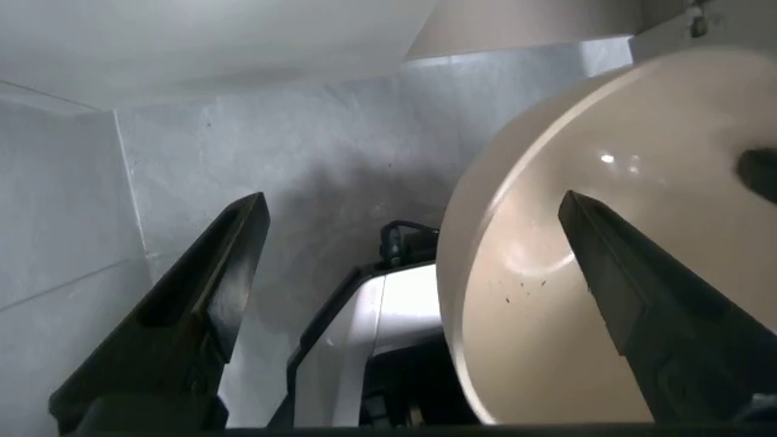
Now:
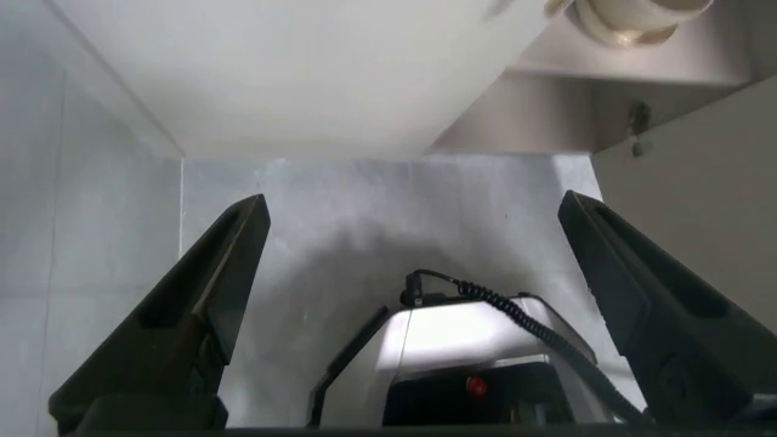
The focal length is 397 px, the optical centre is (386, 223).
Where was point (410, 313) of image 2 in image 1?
[384, 278]
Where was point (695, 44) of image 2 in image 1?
out of view
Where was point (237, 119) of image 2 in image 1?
[116, 62]
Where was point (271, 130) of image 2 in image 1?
[174, 68]
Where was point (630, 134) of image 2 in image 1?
[690, 5]
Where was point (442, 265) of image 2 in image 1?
[440, 194]
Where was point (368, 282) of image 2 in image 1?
[354, 222]
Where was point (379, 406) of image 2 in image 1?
[357, 380]
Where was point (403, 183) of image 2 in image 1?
[385, 100]
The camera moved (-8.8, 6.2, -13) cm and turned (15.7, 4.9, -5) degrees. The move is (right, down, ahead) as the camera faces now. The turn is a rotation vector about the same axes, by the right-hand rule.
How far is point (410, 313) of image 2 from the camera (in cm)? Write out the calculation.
Match in image 1: (384, 278)
Lens distortion: small
With the camera's turn undone = (384, 278) rotated by (-15.7, -4.9, 5) degrees = (338, 395)
Disparity in y = 395 - 313 = 82 px
Pixels from centre = 395 - 223 = 172 px
Depth = (focal length · move down - pixels from centre · move ahead) / disparity = (397 · 6.2 - 172 · (-13)) / 82 = (2461.4 - (-2236)) / 82 = 4697.4 / 82 = 57.3 cm
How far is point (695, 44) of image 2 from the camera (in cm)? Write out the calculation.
Match in image 1: out of view, so can't triangulate
Depth ≈ 49.9 cm
